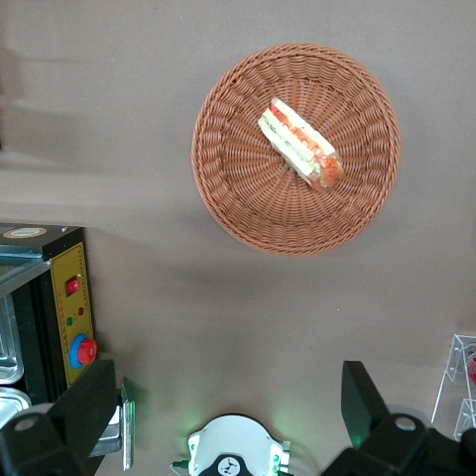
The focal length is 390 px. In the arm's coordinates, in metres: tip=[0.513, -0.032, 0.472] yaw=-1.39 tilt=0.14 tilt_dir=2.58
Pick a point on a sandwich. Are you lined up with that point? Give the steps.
Sandwich: at (299, 144)
Spot straight below the gripper: (278, 199)
Offset right in the picture ≈ 0.032 m
Offset up in the picture ≈ 0.086 m
Picture right, in the arm's axes = (cos(yaw), sin(yaw)) = (cos(-1.39), sin(-1.39)) = (0.180, -0.984)
Picture up, in the arm's axes = (-sin(yaw), cos(yaw)) = (0.984, 0.180)
Move = offset right × picture right + offset up × picture up = 0.032 × (0.180, -0.984) + 0.086 × (0.984, 0.180) = (0.090, -0.016) m
Target = tip + move = (0.513, -0.032) + (0.090, -0.016) = (0.603, -0.048) m
Length of the move = √(0.090² + (-0.016)²) = 0.091 m
Lined up (within 0.02 m)? 0.091 ≥ 0.02, so no
